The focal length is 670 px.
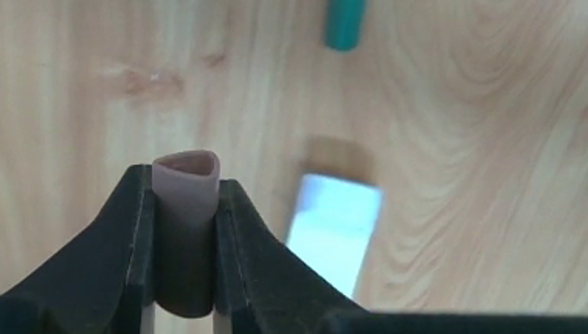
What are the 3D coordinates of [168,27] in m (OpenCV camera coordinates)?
(-0.048, -0.053, 0.248)

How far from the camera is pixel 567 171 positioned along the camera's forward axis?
0.859 feet

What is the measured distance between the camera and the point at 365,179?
0.895 feet

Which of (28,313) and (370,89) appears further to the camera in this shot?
(370,89)

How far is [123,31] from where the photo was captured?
0.25m

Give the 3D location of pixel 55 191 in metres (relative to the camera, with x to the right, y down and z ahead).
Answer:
(-0.109, 0.012, 0.295)

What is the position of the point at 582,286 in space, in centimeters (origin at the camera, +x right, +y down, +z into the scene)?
(11.1, 4.6, 28.7)

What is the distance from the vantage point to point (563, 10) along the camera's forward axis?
0.23 meters

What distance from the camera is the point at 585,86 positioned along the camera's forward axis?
0.800ft

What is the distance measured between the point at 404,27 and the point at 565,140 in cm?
7.1

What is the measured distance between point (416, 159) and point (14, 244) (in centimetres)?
19.2

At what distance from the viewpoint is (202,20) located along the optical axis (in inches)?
9.65

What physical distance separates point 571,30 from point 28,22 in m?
0.20

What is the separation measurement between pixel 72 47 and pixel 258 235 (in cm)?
18.1

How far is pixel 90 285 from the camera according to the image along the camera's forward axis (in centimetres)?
8.2

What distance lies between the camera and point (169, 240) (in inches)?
4.72

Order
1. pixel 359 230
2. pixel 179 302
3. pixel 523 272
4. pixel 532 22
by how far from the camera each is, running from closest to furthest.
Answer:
pixel 179 302 → pixel 532 22 → pixel 359 230 → pixel 523 272

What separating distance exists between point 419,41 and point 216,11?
0.07 m

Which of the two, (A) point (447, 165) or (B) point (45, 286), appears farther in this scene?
(A) point (447, 165)

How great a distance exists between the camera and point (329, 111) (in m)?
0.26

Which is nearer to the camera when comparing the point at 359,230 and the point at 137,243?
the point at 137,243

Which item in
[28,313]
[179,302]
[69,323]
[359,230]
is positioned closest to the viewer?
[28,313]
